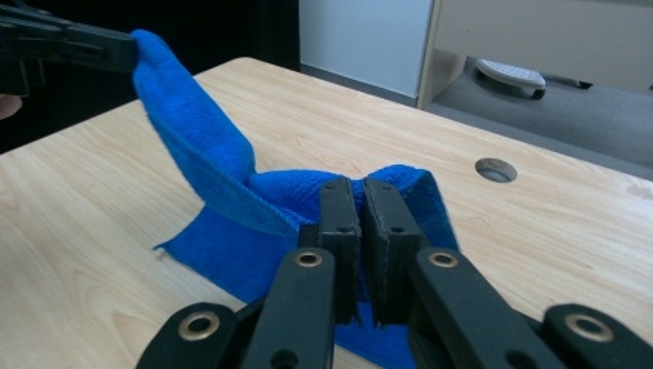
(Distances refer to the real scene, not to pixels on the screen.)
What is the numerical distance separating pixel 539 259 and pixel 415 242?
0.311m

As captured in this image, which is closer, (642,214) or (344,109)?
(642,214)

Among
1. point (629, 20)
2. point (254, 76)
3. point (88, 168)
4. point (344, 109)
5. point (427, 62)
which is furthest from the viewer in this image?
point (427, 62)

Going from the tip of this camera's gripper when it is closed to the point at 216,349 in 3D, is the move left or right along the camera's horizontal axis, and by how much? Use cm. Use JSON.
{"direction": "left", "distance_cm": 2.6}

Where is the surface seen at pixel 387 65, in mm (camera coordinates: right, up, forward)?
(296, 574, 1613)

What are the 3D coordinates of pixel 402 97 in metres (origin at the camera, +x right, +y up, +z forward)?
(0.380, 0.429, 1.656)

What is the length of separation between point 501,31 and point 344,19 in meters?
0.700

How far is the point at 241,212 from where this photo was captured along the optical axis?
18.1cm

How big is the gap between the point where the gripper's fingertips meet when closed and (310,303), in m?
0.058

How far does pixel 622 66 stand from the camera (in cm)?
113.5

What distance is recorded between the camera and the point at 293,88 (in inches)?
23.45

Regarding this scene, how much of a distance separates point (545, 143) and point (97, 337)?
5.448 feet

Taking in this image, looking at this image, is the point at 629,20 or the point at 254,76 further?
the point at 629,20

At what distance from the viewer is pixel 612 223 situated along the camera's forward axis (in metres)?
0.349

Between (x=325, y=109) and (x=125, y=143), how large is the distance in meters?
0.298

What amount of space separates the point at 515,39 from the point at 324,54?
0.906 meters

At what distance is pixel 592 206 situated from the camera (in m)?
0.368

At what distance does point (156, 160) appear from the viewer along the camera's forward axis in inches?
17.41

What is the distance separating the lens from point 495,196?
1.255 feet

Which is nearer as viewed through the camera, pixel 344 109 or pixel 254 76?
pixel 344 109

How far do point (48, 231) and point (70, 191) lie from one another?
2.50 inches

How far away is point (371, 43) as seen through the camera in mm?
1594

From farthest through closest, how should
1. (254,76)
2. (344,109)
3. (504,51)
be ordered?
(504,51)
(254,76)
(344,109)

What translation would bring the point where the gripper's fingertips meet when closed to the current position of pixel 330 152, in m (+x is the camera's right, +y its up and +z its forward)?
(-0.003, 0.048, 0.337)

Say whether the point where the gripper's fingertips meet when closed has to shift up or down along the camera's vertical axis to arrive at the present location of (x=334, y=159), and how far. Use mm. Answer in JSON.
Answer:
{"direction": "up", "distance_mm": 39}

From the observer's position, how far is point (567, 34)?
3.882 feet

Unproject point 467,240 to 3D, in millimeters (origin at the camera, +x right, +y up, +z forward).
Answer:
(142, -57, 335)
